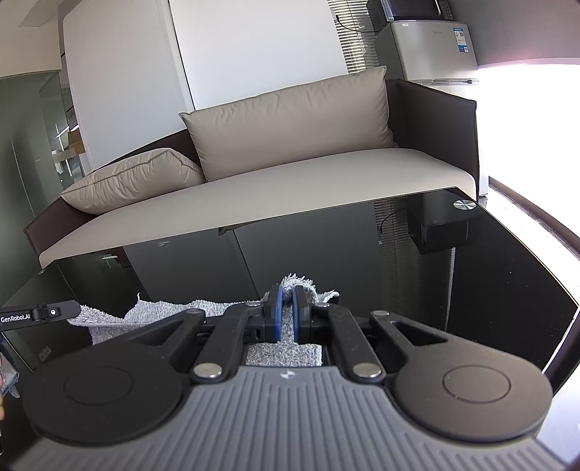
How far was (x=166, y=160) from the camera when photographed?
48.65 inches

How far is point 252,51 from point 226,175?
2.771ft

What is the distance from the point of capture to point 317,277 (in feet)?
1.089

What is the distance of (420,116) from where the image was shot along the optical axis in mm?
969

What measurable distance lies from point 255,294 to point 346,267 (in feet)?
0.390

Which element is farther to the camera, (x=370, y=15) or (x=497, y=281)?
(x=370, y=15)

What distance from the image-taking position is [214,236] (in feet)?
1.767

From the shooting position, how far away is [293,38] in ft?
4.496

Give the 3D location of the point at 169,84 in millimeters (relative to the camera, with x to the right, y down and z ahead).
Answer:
(-798, -982, 1500)

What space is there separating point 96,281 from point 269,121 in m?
1.009

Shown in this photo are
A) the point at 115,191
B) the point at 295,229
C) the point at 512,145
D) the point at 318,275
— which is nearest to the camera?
the point at 318,275

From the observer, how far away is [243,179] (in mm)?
1142

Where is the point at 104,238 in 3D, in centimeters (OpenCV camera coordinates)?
(-72.5, 3.2, 89.0)

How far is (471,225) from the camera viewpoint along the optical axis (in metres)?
0.334

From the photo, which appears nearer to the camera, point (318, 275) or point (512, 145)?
point (318, 275)

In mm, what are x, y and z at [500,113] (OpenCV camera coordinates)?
(1043, -573, 922)

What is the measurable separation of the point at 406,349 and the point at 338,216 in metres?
0.425

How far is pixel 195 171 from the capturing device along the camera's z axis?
4.664 ft

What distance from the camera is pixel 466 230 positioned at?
328 millimetres

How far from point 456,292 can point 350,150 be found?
1.087 m

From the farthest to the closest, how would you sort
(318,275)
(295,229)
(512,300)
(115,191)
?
1. (115,191)
2. (295,229)
3. (318,275)
4. (512,300)

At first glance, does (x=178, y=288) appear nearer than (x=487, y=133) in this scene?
Yes

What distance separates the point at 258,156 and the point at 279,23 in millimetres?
936
